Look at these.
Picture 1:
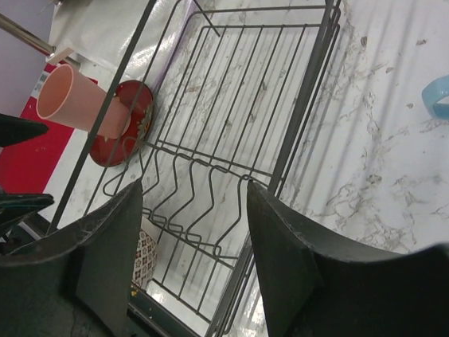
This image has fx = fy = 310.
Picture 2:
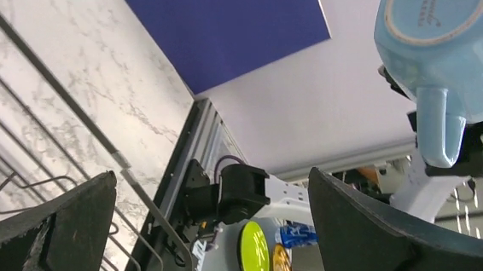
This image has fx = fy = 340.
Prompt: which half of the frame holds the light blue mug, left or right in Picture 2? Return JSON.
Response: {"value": "right"}

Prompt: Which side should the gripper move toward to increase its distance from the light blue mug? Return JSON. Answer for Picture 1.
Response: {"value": "left"}

